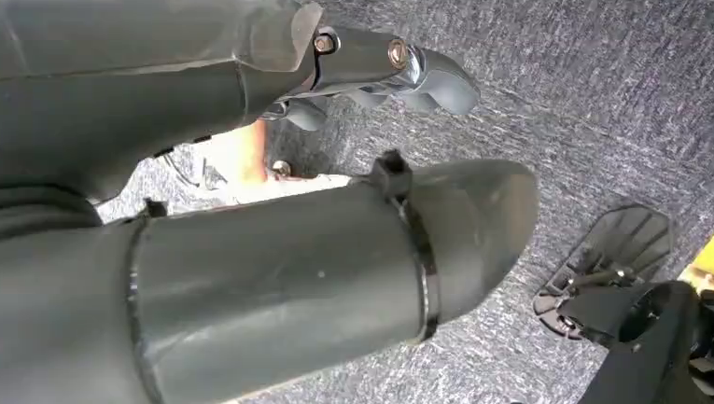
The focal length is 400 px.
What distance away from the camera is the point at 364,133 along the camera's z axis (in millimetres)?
774

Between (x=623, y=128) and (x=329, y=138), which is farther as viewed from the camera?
(x=329, y=138)

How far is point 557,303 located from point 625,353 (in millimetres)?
436

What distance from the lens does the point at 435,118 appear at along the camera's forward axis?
68.9 cm

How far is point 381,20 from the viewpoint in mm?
697

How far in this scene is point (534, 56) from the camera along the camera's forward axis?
0.580m

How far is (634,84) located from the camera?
0.521 meters

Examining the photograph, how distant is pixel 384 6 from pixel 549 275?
539mm

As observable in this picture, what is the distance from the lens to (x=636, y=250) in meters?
0.556

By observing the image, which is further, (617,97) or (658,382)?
(617,97)

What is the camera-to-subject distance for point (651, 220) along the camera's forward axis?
1.774 ft

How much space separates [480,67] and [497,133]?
109 mm

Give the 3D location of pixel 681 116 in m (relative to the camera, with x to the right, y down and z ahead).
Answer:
(0.426, -0.113, 0.500)

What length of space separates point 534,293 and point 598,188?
0.695ft

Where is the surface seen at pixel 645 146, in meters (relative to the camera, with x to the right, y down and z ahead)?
(0.398, -0.077, 0.530)

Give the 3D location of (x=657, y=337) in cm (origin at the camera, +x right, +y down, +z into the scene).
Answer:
(17.1, 7.7, 21.6)

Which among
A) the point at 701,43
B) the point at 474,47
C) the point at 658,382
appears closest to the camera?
the point at 658,382

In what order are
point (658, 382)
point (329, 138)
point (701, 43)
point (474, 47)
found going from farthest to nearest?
1. point (329, 138)
2. point (474, 47)
3. point (701, 43)
4. point (658, 382)

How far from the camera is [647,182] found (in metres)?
0.539

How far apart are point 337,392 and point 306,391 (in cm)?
11.1

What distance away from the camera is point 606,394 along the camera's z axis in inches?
8.68

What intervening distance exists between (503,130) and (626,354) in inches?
17.76

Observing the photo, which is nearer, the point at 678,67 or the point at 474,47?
the point at 678,67
